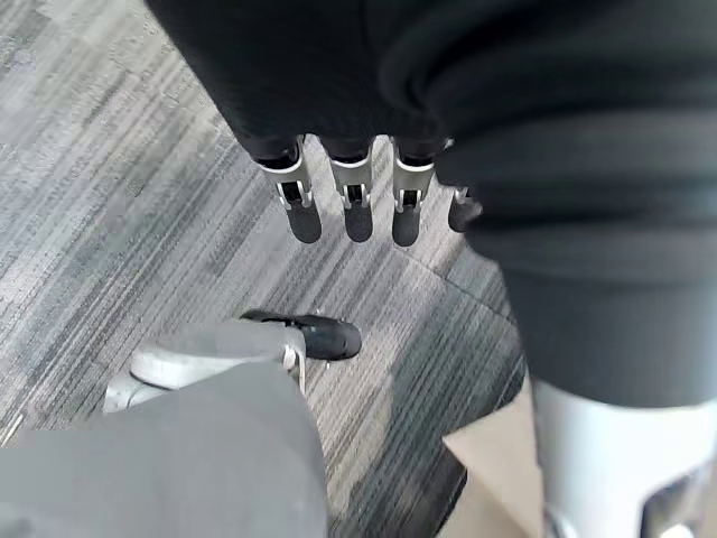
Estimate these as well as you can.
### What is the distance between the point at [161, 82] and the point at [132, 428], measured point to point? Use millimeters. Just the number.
570

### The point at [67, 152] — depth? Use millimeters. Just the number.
496

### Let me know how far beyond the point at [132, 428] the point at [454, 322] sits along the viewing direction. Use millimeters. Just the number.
426

